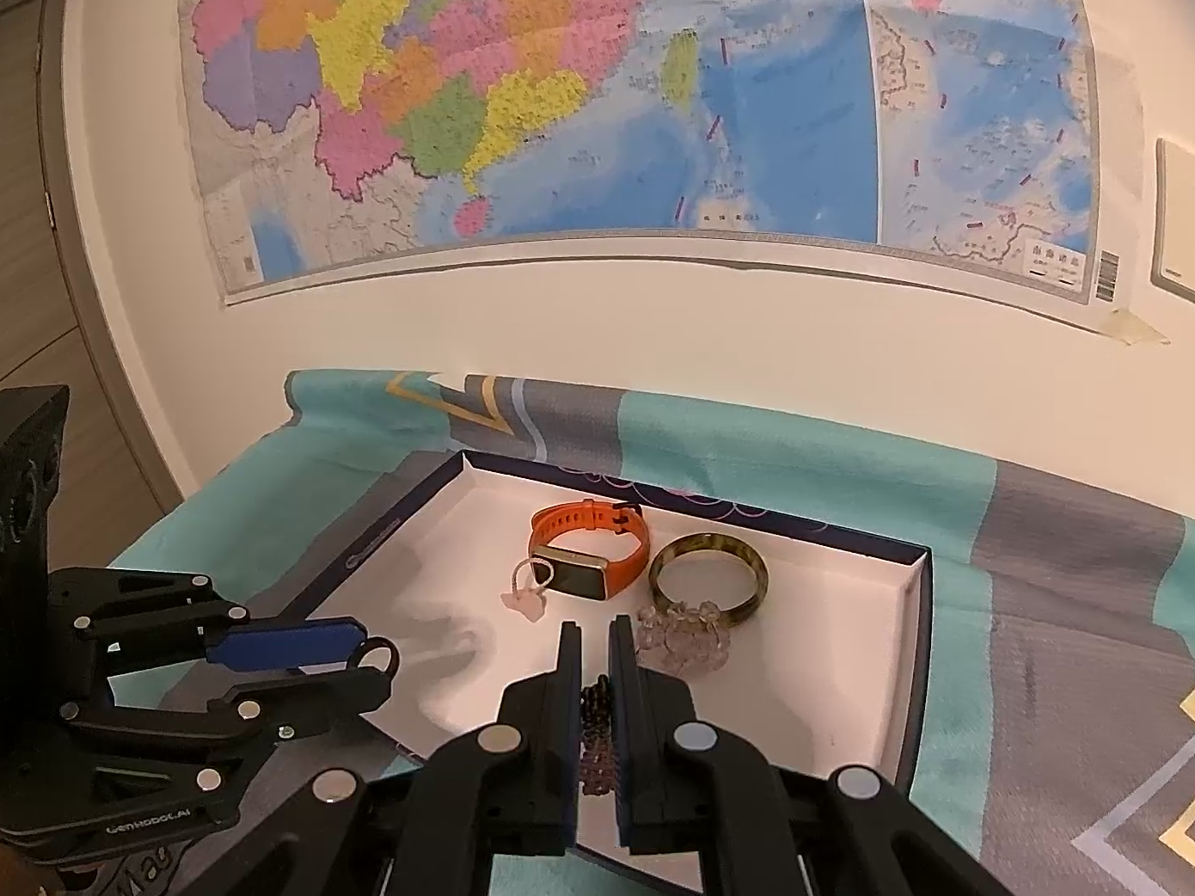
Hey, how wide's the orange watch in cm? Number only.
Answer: 6.9
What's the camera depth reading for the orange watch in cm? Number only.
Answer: 26.5
